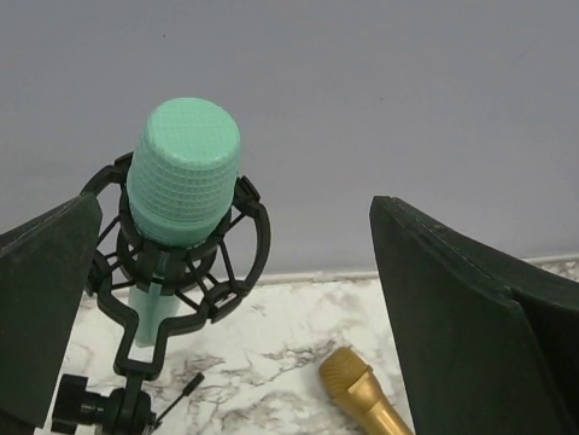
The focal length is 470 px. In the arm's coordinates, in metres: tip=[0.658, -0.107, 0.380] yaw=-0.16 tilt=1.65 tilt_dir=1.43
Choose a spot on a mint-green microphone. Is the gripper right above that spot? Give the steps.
Mint-green microphone: at (180, 181)
Where the gripper would land: (189, 318)
Gap right in the image ≈ -0.017 m
Gap up in the image ≈ 0.024 m
Image right, in the arm's axes = (cos(yaw), sin(yaw)) = (cos(-0.16), sin(-0.16)) = (0.987, -0.159)
Image up, in the arm's axes = (-sin(yaw), cos(yaw)) = (0.159, 0.987)
Move = gap right × image right + gap up × image up = -0.017 × (0.987, -0.159) + 0.024 × (0.159, 0.987) = (-0.013, 0.026) m
Goal = tip + move = (0.658, -0.107) + (-0.013, 0.026) = (0.645, -0.081) m
Distance to move = √((-0.013)² + 0.026²) = 0.029 m
Lined up (within 0.02 m)? 0.029 ≥ 0.02, so no
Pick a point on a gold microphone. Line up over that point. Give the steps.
Gold microphone: at (352, 386)
Where the gripper would land: (189, 318)
Gap right in the image ≈ 0.189 m
Gap up in the image ≈ 0.058 m (as if seen from straight overhead; perspective puts the point's pixel below the landing spot)
Image right, in the arm's axes = (cos(yaw), sin(yaw)) = (cos(-0.16), sin(-0.16)) = (0.987, -0.159)
Image up, in the arm's axes = (-sin(yaw), cos(yaw)) = (0.159, 0.987)
Move = gap right × image right + gap up × image up = 0.189 × (0.987, -0.159) + 0.058 × (0.159, 0.987) = (0.196, 0.027) m
Goal = tip + move = (0.658, -0.107) + (0.196, 0.027) = (0.854, -0.080) m
Distance to move = √(0.196² + 0.027²) = 0.198 m
Lined up already (within 0.02 m)? 0.198 ≥ 0.02, so no
